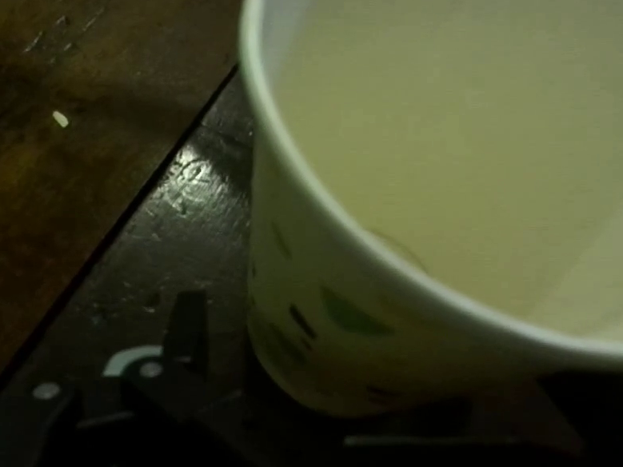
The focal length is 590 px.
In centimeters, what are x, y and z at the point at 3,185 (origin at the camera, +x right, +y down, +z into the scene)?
(-10.4, -1.6, 19.0)

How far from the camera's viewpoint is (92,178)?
0.196m

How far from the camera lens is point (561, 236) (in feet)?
0.452

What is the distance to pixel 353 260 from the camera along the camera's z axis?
7.4 cm

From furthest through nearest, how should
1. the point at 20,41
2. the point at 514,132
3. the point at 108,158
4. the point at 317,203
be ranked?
the point at 20,41
the point at 108,158
the point at 514,132
the point at 317,203

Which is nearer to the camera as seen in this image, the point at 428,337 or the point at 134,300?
the point at 428,337

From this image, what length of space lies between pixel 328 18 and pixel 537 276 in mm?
77

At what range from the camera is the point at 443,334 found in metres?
0.076

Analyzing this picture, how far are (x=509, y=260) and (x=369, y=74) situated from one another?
5.9 cm

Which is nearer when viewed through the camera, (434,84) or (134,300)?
(434,84)

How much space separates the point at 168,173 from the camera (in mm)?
201

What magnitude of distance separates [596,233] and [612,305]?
0.019 meters

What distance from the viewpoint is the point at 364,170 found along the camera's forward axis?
0.544ft

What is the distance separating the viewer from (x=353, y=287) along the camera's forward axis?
7.9cm

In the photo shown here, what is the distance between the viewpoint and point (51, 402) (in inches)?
3.87

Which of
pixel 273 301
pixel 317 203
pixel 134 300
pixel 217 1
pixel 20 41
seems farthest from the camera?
pixel 217 1

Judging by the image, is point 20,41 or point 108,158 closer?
point 108,158

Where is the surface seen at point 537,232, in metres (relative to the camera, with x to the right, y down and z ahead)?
(0.053, 0.000, 0.144)

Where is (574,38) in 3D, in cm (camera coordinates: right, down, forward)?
(5.2, -3.9, 12.4)

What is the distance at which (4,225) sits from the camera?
0.182 metres

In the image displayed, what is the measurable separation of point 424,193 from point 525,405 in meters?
0.069

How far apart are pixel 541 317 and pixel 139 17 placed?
19.3cm

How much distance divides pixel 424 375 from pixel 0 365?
0.124 metres
